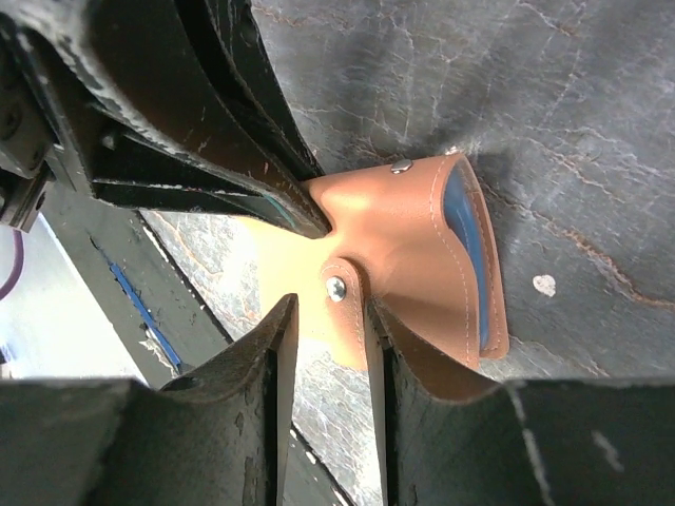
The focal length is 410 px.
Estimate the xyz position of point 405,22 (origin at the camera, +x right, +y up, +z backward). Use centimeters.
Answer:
(2.3, 7.5, -13.3)

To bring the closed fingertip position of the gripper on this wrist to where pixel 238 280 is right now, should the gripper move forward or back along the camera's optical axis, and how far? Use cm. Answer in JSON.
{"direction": "forward", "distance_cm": 7.3}

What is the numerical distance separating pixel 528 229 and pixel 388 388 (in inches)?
2.84

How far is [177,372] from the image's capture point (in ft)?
0.92

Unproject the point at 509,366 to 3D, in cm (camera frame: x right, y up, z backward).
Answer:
(5.9, -3.8, -13.9)

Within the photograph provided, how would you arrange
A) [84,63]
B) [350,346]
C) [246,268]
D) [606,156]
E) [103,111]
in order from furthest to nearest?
[246,268], [350,346], [606,156], [103,111], [84,63]

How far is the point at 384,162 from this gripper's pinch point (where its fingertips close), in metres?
0.06

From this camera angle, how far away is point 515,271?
0.13 m

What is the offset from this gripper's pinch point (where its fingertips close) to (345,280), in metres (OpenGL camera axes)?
(0.006, 0.008, -0.004)

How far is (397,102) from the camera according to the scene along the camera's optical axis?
0.465 feet

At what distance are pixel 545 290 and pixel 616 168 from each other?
40 millimetres

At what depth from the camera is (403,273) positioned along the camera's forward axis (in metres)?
0.14

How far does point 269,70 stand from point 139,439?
9.8 cm

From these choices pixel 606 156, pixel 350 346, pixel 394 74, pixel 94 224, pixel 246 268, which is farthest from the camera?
pixel 94 224

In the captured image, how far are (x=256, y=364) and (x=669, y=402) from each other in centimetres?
6.9

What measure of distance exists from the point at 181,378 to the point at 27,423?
47mm

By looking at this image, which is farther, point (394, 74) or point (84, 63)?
point (394, 74)

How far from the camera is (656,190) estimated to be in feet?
0.34

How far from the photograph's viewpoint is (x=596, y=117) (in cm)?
10.8

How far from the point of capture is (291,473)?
0.764ft

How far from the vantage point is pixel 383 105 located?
0.14 metres

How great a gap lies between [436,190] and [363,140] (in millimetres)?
52

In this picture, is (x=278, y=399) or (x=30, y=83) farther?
(x=278, y=399)

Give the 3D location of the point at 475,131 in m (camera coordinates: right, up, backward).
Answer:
(0.043, 0.038, -0.128)

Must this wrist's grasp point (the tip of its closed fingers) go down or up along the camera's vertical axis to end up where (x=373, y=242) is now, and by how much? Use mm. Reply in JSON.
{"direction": "up", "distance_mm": 21}

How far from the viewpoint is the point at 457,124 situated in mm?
131

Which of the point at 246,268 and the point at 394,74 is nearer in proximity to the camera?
the point at 394,74
